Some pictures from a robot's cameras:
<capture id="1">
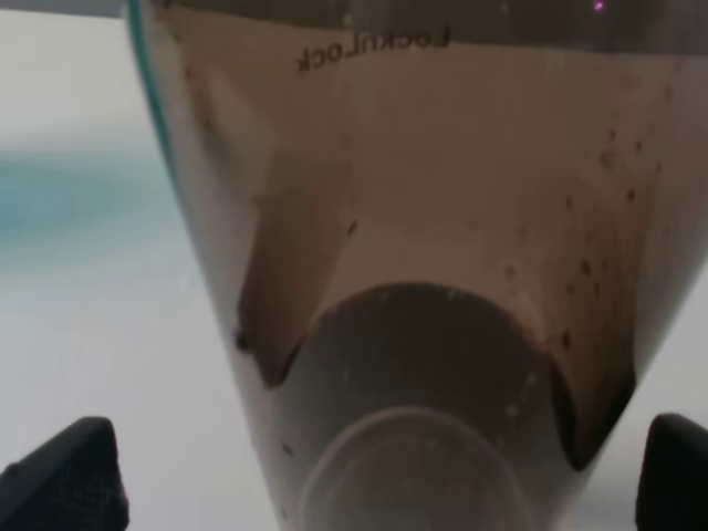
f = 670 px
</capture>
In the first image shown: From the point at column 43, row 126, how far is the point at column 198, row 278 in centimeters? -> 13.2 cm.
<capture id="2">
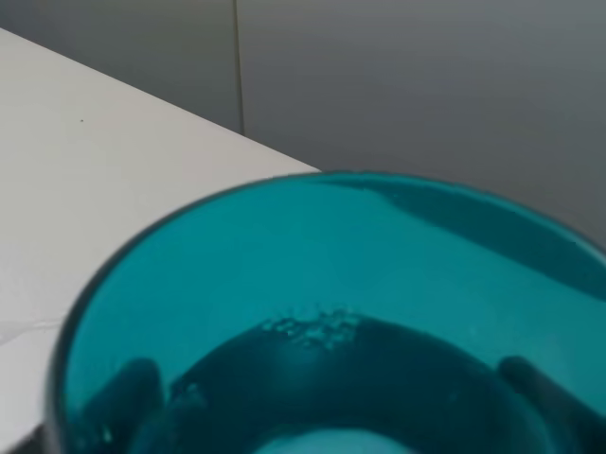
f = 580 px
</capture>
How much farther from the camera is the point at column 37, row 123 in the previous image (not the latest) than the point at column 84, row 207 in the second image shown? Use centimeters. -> 7.3 cm.
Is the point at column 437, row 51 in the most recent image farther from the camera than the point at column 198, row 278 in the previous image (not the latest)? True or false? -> True.
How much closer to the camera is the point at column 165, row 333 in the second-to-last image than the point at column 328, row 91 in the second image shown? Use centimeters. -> 13.2 cm.
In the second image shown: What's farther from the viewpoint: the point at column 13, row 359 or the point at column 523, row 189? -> The point at column 523, row 189.
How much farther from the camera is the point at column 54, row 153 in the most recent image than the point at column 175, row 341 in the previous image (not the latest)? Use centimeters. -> 4.3 cm.
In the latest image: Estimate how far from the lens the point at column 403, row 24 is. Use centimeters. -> 33.8 cm.
